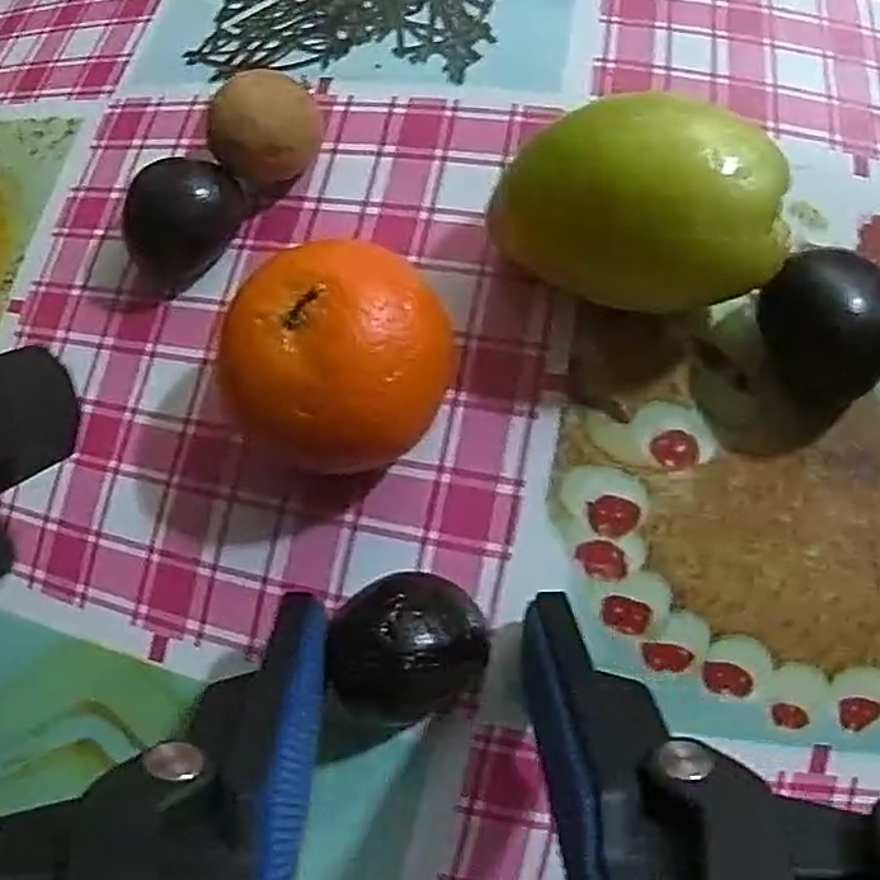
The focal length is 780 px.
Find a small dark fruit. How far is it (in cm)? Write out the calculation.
Position in the image: (406, 645)
Edges: (372, 584), (437, 713)
Span in pixels = sqrt((437 - 372)^2 + (713 - 584)^2) = 144 px
True span ≈ 2.2 cm
Distance = focal length * true span / span in pixels = 780 * 2.2 / 144 = 11.9 cm
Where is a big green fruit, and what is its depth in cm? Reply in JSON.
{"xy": [643, 201], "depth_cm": 11.1}
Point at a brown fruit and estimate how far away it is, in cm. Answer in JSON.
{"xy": [266, 126], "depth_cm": 14.3}
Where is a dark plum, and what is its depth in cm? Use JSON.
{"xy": [829, 315], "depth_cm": 11.5}
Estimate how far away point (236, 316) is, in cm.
12.1
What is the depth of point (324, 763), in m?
0.13
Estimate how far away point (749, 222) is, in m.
0.11
